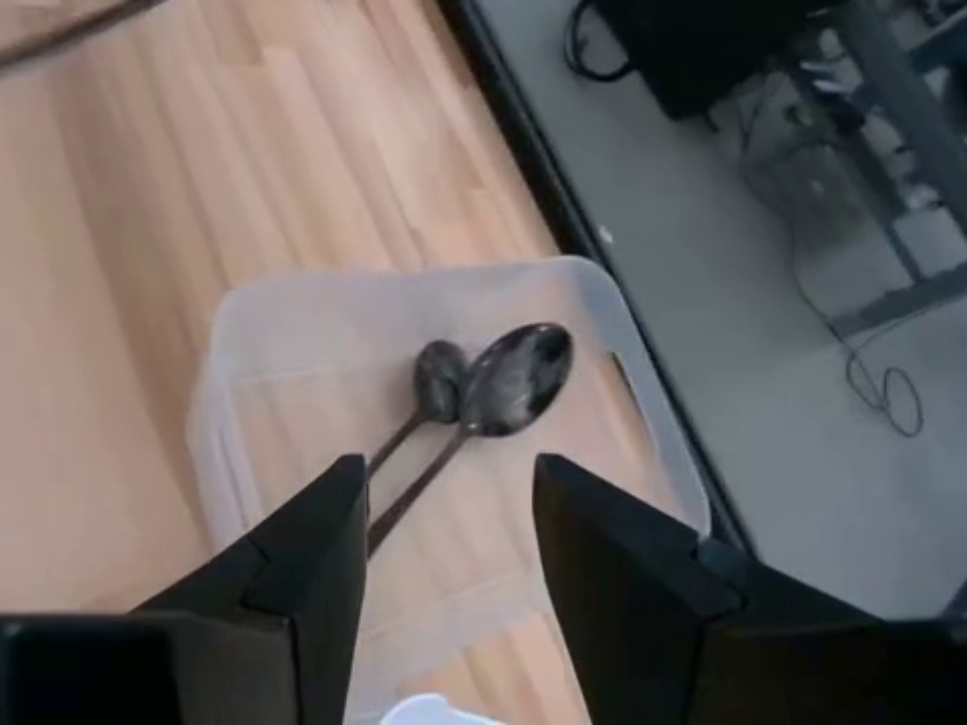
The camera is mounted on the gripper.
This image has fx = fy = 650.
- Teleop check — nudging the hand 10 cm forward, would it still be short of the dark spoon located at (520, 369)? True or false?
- true
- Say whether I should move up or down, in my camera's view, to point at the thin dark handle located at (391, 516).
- down
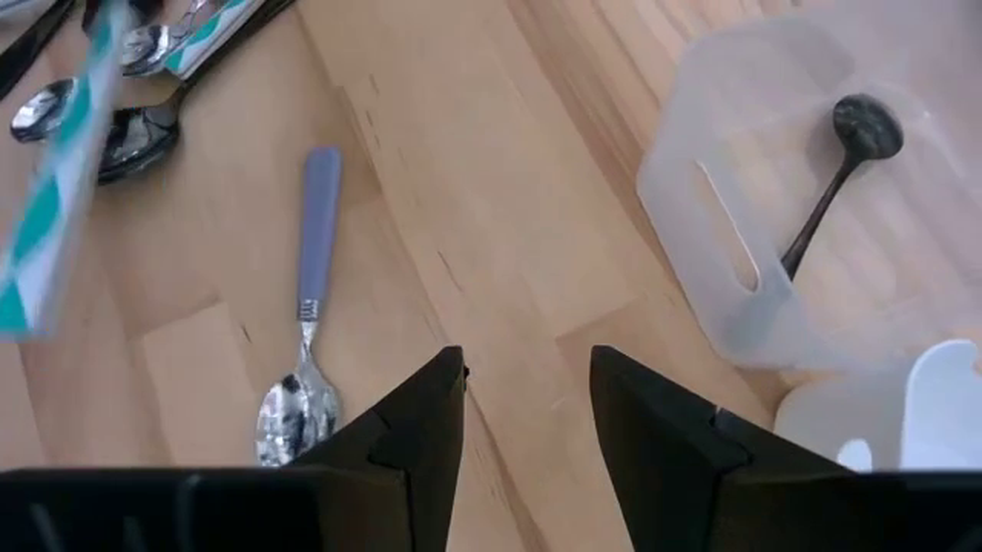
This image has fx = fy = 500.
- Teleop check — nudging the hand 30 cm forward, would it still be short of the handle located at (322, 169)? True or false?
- false
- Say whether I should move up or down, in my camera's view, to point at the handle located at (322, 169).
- up
